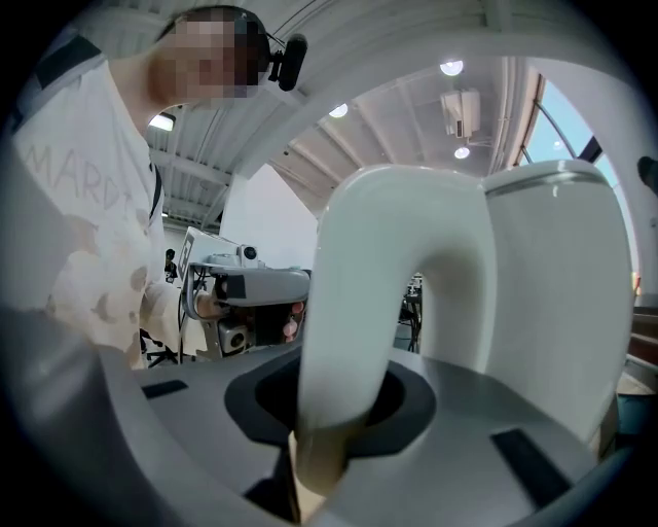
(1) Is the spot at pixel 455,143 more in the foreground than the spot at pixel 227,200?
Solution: No.
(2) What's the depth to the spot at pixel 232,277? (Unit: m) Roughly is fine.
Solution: It's 0.1 m away.
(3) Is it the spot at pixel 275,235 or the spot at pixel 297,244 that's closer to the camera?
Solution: The spot at pixel 275,235 is nearer.
